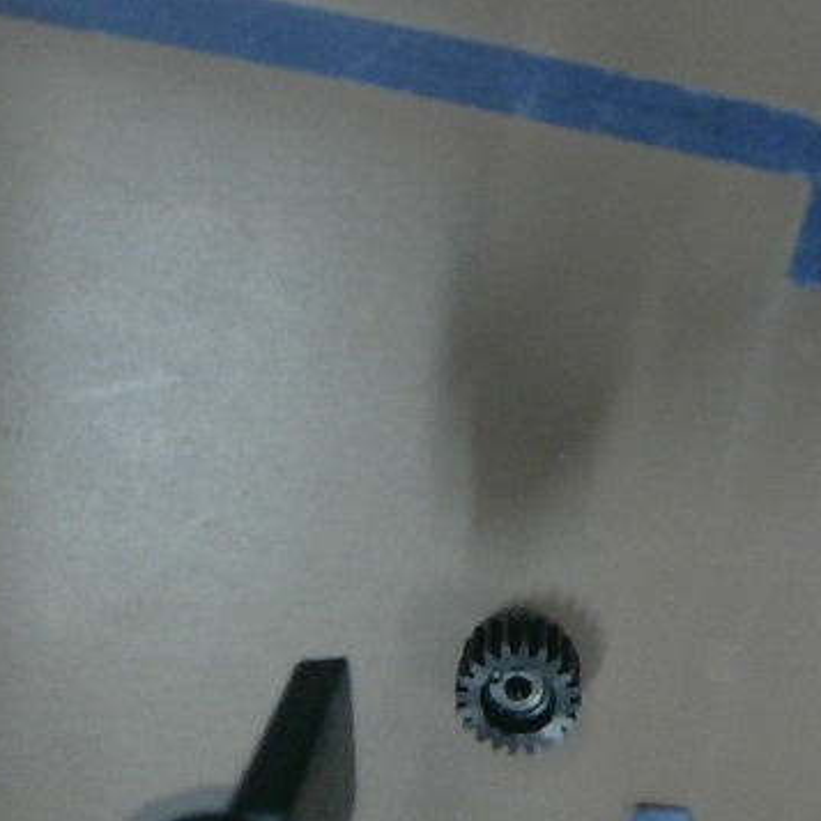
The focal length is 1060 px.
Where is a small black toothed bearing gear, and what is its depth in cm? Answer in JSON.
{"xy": [518, 677], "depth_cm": 18.5}
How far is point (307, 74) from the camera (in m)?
0.166
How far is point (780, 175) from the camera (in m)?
0.170
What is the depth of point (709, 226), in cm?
17.2
